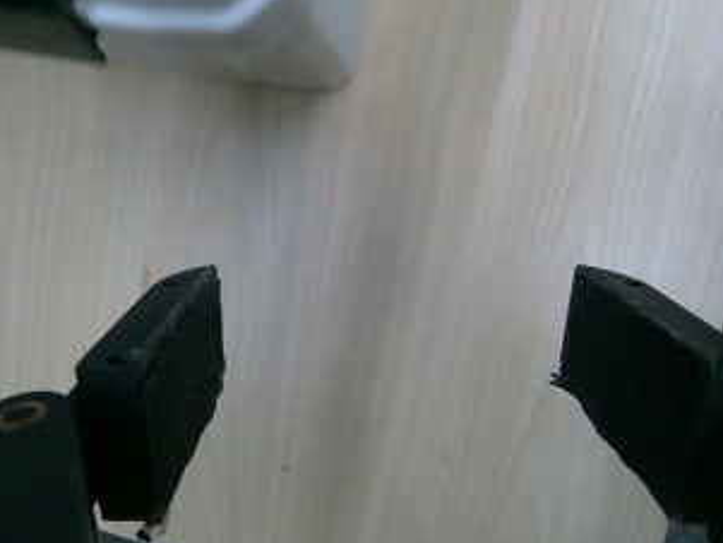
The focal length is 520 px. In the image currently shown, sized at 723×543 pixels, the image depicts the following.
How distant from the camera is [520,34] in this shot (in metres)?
0.238

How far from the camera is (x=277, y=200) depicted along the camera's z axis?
0.880 ft

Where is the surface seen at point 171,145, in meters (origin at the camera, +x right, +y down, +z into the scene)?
(-0.102, -0.067, 0.275)

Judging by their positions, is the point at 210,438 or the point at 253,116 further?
the point at 210,438

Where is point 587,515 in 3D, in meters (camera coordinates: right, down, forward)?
(0.111, 0.121, 0.261)

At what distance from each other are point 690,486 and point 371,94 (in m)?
0.219

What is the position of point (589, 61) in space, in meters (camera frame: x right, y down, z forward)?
(0.102, -0.095, 0.235)

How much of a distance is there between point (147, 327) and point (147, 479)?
0.021m

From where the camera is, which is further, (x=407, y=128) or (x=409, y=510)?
(x=409, y=510)

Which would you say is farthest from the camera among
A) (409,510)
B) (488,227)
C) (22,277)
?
(22,277)

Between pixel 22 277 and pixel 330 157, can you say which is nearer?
pixel 330 157

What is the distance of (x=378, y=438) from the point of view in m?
0.275

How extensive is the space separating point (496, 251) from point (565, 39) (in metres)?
0.100

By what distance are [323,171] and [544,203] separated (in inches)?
4.24

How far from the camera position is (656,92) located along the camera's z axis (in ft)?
0.759

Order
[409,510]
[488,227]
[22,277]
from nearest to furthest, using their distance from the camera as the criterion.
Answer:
[488,227] < [409,510] < [22,277]

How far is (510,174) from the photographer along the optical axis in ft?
0.809

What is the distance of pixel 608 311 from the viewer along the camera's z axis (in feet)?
0.288

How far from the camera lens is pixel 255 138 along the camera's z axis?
0.266m

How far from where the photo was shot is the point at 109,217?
11.29 inches

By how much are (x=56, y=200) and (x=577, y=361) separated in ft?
0.967

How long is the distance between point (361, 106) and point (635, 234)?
0.141 metres

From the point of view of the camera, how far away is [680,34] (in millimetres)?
227
